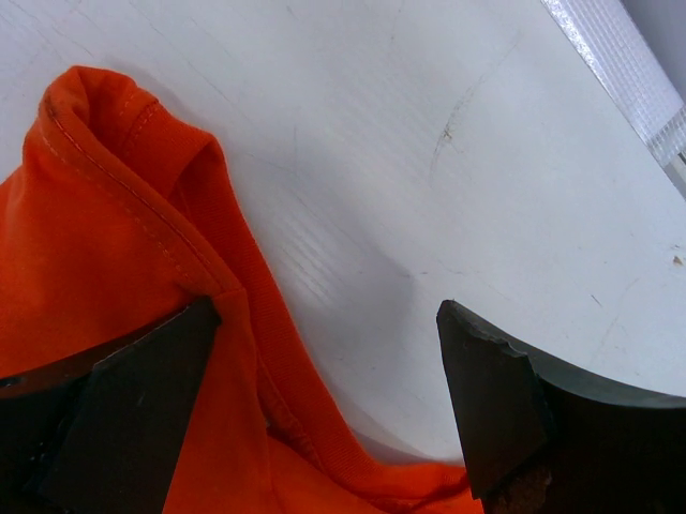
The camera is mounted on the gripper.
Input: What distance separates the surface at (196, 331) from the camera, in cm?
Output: 13.1 cm
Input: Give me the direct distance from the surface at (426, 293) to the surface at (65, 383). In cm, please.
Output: 12.7 cm
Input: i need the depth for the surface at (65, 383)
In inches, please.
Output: 2.9 in
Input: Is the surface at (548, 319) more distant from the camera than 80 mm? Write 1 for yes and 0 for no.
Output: 1
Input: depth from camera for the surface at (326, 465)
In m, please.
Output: 0.159 m
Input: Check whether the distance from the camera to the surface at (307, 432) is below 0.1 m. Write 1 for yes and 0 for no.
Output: 0
